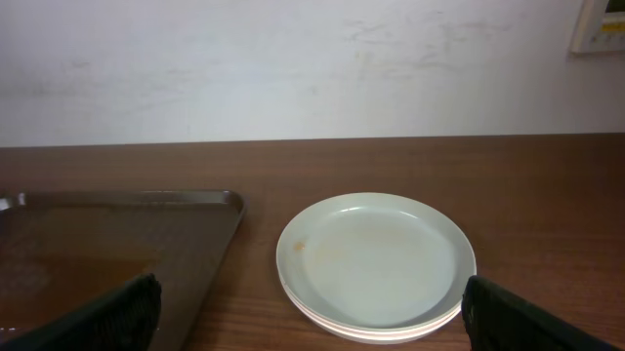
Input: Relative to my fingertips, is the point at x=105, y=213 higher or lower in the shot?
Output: Higher.
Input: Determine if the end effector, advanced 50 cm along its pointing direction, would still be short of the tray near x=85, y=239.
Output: No.
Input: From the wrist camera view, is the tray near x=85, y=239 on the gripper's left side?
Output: Yes.
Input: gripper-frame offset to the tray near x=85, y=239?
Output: Left by 29.0 cm, down by 17.3 cm and forward by 25.8 cm.
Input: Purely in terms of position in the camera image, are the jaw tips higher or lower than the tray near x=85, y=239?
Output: Lower.
